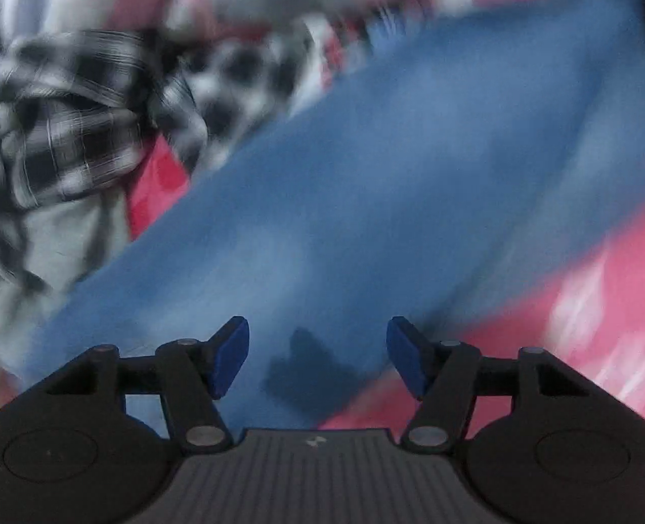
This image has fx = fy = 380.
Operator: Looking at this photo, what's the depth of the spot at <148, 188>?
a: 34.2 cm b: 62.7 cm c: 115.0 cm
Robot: a: 34.2 cm
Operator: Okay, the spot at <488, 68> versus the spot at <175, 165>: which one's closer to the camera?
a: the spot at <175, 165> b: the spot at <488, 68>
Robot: b: the spot at <488, 68>
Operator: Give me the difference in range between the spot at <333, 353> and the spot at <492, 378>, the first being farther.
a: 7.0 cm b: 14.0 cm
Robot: b: 14.0 cm
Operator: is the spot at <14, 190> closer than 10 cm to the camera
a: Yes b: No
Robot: b: No
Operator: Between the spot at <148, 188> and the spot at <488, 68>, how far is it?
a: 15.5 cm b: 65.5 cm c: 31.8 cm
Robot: c: 31.8 cm
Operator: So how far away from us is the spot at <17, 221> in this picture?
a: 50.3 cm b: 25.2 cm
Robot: b: 25.2 cm
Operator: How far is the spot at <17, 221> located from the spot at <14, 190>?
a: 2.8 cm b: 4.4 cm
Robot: a: 2.8 cm
